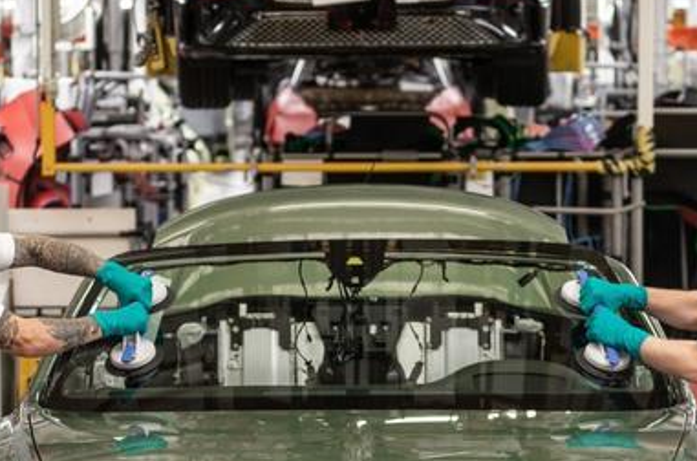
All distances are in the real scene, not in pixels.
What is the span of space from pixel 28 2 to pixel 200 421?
19.2 metres

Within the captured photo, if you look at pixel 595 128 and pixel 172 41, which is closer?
pixel 172 41

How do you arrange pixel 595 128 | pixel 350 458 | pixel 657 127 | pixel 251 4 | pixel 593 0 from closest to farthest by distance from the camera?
pixel 350 458, pixel 251 4, pixel 657 127, pixel 595 128, pixel 593 0

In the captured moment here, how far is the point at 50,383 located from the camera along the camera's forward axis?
5486 millimetres

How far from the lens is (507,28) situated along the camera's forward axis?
912 centimetres

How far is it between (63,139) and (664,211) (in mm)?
4310

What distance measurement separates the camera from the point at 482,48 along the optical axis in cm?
908

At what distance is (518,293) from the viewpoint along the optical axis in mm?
5614

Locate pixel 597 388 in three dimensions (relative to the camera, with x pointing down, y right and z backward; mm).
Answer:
(392, 617, -5327)

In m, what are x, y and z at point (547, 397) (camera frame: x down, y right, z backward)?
(0.41, 0.49, -5.27)

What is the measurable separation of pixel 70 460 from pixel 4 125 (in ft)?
29.6

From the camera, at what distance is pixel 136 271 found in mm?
5726

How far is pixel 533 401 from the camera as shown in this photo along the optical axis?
5251 mm

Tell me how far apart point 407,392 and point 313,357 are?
0.27 m

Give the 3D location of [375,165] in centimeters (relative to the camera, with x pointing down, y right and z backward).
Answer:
(-29, 12, -958)

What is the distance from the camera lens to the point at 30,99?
46.0 feet

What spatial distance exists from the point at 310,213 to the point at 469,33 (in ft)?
9.05

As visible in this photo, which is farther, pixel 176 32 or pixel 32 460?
pixel 176 32

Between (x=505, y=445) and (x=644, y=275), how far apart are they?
685 cm

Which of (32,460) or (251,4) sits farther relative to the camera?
(251,4)

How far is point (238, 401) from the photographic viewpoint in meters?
5.25

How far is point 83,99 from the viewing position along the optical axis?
1687 centimetres

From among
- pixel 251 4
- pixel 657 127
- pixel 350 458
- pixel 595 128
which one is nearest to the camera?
pixel 350 458
